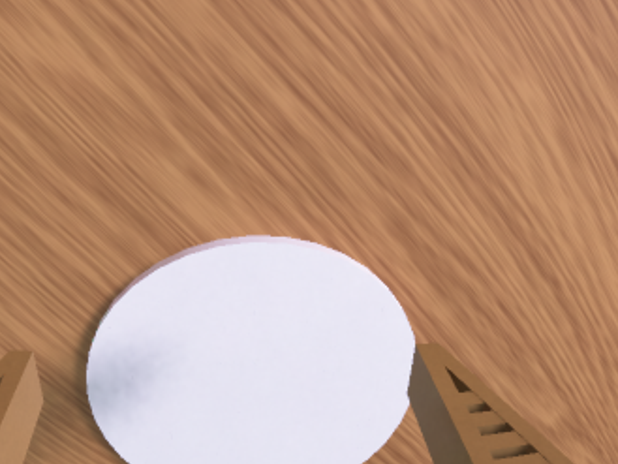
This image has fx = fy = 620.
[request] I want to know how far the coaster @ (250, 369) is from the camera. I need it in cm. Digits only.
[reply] 16.9
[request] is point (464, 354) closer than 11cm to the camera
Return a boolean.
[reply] False
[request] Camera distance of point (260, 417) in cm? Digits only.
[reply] 17.8
